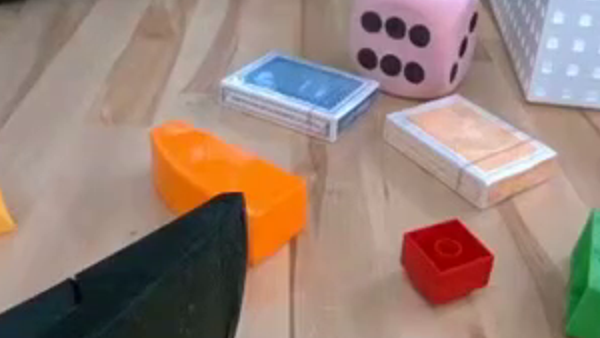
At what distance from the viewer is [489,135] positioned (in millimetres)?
406

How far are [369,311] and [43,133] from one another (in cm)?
23.7

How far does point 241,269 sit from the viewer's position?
10.6cm

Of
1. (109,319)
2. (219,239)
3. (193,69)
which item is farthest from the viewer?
(193,69)

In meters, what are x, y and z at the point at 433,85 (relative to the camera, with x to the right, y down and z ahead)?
(0.097, -0.061, 0.464)

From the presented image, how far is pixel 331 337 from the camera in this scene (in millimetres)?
294

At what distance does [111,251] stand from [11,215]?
6.1 centimetres

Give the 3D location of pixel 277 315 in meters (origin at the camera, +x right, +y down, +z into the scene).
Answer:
(-0.009, 0.065, 0.304)

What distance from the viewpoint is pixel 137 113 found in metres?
0.449

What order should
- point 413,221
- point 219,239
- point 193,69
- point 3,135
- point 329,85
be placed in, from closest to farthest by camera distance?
point 219,239 < point 413,221 < point 3,135 < point 329,85 < point 193,69

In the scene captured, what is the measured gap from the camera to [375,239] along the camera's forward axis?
34.9 centimetres

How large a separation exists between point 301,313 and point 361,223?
73 millimetres

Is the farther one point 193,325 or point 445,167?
point 445,167

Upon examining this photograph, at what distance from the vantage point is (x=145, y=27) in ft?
1.882

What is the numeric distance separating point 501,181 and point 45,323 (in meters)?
0.327

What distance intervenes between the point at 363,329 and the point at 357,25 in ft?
0.813

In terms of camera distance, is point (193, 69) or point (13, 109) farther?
point (193, 69)

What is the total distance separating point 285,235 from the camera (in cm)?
33.3

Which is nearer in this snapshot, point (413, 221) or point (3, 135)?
point (413, 221)

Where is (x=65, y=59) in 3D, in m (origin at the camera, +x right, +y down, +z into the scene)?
(-0.173, -0.083, 0.512)

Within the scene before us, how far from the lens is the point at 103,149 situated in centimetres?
41.1

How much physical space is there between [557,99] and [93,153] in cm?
32.7

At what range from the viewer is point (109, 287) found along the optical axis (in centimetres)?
7.8
